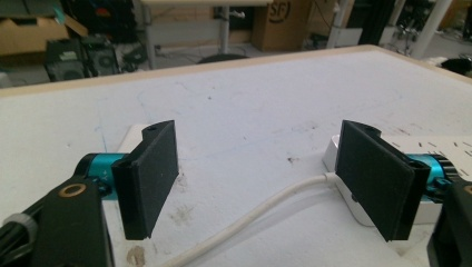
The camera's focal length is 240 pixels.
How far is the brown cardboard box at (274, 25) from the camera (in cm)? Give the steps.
True size ≈ 60.9 cm
Edges: (254, 25), (306, 25)
Size in pixels = 306 - 254 = 52 px
Distance from the camera = focal length * true size / size in pixels = 240 * 60.9 / 52 = 281.1 cm
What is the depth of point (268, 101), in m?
0.359
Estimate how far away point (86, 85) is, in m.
0.358
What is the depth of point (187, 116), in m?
0.312
